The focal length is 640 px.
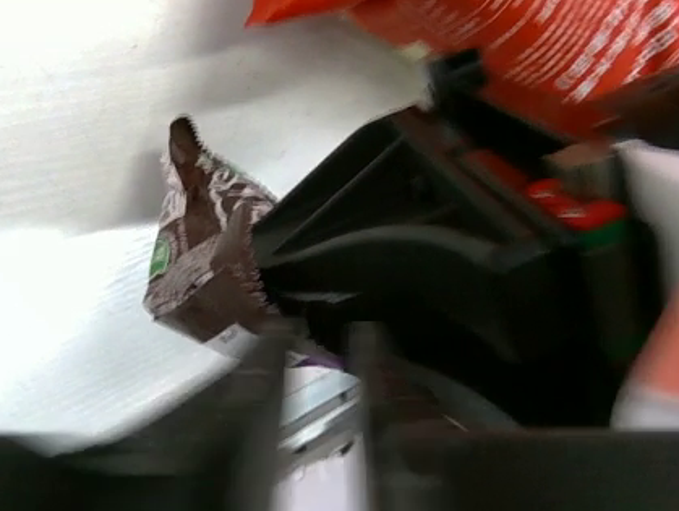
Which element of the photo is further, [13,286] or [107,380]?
[107,380]

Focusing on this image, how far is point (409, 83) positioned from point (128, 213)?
15.7 cm

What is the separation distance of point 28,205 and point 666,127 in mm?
204

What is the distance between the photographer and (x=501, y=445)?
0.110 feet

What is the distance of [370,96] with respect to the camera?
31.3 centimetres

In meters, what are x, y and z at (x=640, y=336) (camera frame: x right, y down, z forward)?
(0.054, 0.014, 0.112)

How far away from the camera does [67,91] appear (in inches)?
8.97

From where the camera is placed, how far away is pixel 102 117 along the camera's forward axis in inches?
9.34

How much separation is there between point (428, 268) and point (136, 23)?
17.3 cm

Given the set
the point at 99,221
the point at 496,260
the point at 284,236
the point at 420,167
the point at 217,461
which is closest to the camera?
the point at 217,461

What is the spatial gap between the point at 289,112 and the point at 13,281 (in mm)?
133

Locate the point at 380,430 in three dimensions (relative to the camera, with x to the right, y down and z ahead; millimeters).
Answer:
(5, 22, 81)

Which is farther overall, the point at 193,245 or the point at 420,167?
the point at 193,245

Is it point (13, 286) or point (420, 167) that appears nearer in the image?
point (420, 167)

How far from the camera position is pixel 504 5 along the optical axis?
240mm

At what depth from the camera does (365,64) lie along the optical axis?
1.008ft

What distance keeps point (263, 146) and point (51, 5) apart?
99mm

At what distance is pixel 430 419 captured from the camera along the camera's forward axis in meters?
0.086

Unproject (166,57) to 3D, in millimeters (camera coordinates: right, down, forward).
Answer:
(-67, -77, 247)

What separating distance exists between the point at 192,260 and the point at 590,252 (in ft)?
0.353

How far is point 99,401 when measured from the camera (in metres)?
0.259

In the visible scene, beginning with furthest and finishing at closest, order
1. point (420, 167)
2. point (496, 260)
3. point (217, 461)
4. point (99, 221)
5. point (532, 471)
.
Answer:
point (99, 221)
point (420, 167)
point (496, 260)
point (217, 461)
point (532, 471)

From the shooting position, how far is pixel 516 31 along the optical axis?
9.96 inches
